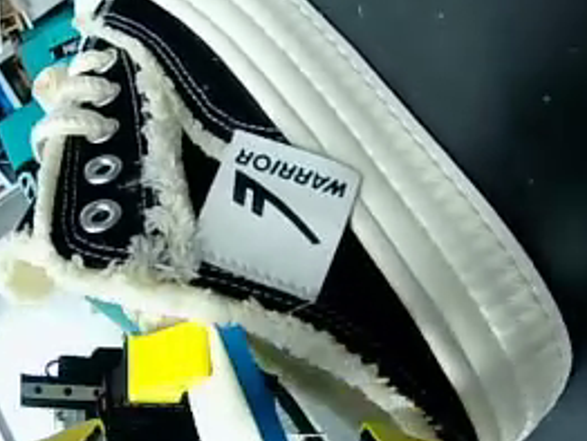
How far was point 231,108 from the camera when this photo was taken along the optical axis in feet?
0.42

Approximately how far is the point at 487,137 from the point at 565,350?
5.4cm

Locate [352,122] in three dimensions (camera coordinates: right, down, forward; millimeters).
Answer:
(15, -24, 114)

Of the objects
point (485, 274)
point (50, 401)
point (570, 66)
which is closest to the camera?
point (570, 66)

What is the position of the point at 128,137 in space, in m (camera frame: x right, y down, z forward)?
(-0.049, -0.026, 0.135)

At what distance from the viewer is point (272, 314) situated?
0.341 feet

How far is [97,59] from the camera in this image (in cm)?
15.7

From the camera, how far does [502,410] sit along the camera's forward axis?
0.09m

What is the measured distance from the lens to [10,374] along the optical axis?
3.02 m

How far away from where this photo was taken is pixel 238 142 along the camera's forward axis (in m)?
0.12

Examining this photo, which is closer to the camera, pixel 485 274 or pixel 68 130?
pixel 485 274

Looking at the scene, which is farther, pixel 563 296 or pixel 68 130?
pixel 68 130

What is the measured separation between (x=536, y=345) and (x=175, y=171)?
0.329 ft

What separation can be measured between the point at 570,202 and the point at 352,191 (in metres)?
0.05

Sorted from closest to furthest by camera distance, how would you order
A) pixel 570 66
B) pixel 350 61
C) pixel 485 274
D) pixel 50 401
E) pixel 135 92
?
pixel 570 66, pixel 485 274, pixel 350 61, pixel 135 92, pixel 50 401

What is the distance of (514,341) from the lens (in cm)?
9.3

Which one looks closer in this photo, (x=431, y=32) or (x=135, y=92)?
(x=431, y=32)

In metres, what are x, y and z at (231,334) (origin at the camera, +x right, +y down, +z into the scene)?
(-0.014, 0.027, 0.107)

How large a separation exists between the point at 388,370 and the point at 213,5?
114mm

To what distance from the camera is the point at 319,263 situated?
0.348ft

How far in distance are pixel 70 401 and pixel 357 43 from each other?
0.672ft

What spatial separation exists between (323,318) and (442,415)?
1.39 inches

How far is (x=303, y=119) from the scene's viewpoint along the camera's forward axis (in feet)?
0.38
